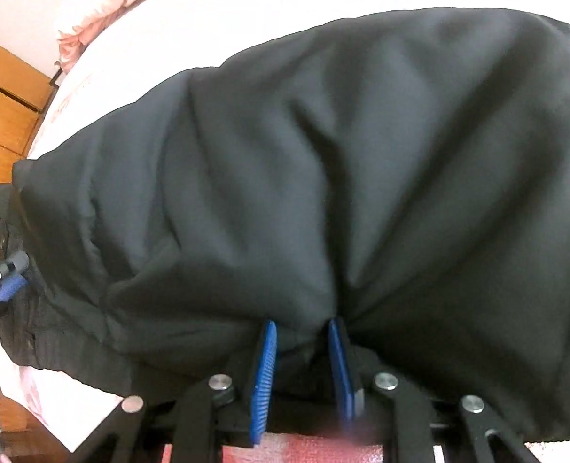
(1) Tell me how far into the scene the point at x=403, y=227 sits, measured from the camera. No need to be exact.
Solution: That's 10 cm.
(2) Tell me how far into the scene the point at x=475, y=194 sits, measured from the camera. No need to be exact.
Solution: That's 9 cm.
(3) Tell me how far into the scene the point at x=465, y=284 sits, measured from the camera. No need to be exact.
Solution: That's 8 cm.
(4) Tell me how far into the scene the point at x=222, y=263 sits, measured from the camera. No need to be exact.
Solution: That's 11 cm.
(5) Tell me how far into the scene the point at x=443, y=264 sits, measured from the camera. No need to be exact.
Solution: That's 9 cm.
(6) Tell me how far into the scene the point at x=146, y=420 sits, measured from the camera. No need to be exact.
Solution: That's 6 cm.
